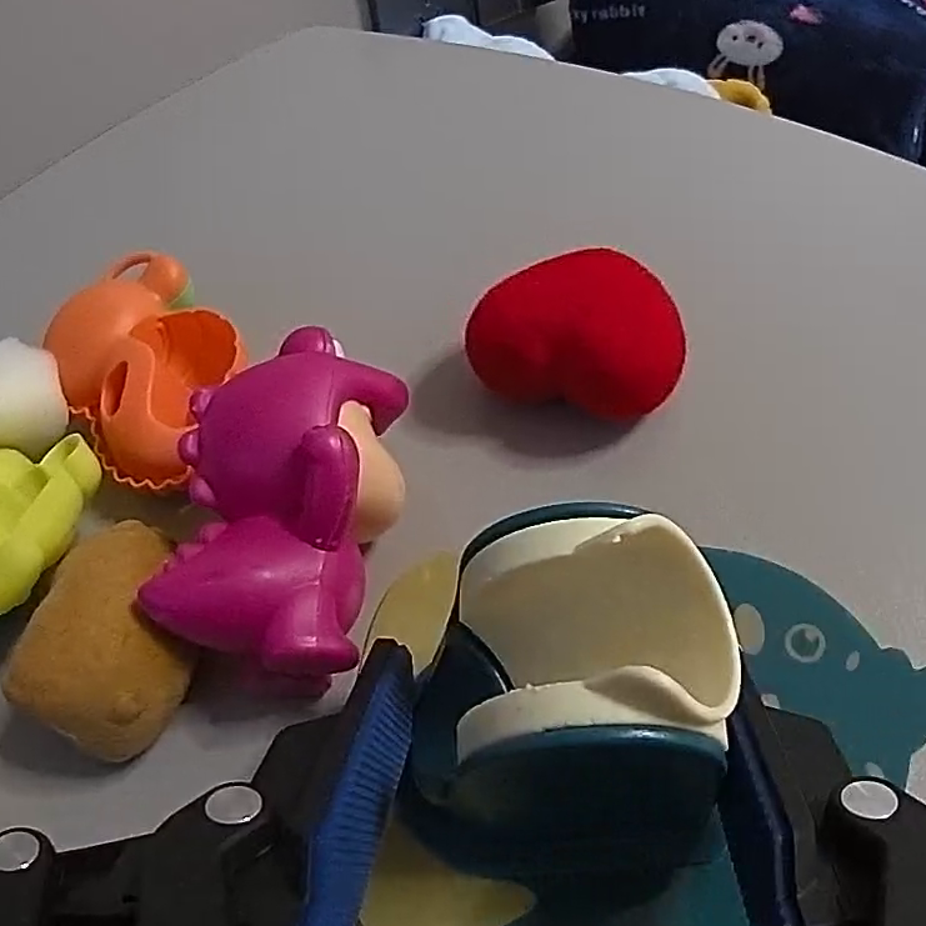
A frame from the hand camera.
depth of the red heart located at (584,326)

15.7 cm

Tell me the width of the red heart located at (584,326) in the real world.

4.6 cm

